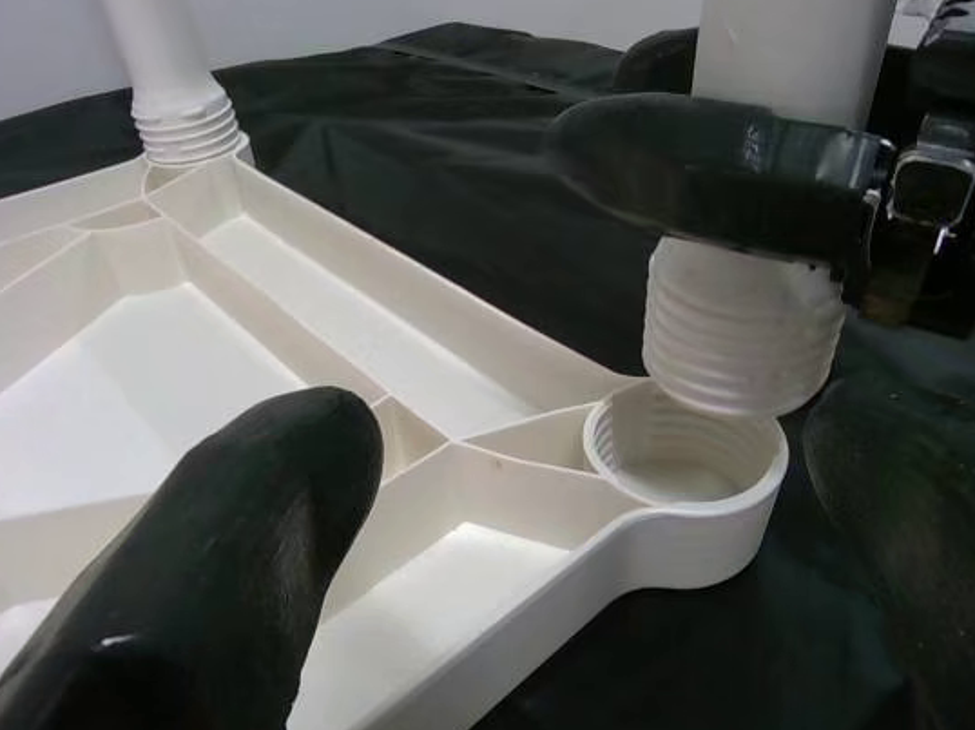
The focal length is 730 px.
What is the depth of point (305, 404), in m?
0.087
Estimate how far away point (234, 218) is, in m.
0.382
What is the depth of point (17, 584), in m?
0.188
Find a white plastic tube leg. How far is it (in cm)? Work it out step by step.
Position in the image: (182, 109)
Opposite edges: (124, 59), (196, 33)
Apparent size = √((196 - 124)² + (59 - 33)²) = 77 px
Actual size ≈ 3.5 cm
Depth = focal length × actual size / apparent size = 730 × 3.5 / 77 = 33.2 cm
